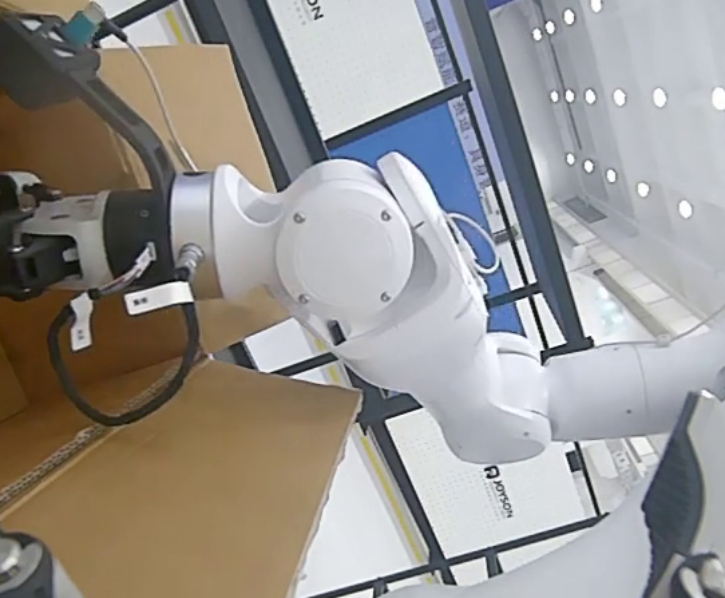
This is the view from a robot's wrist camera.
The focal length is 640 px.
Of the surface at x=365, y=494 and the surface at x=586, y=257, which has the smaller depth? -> surface at x=365, y=494
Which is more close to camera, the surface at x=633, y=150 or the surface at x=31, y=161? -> surface at x=31, y=161
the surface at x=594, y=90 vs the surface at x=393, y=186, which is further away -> surface at x=594, y=90
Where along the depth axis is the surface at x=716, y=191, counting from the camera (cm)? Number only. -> 588
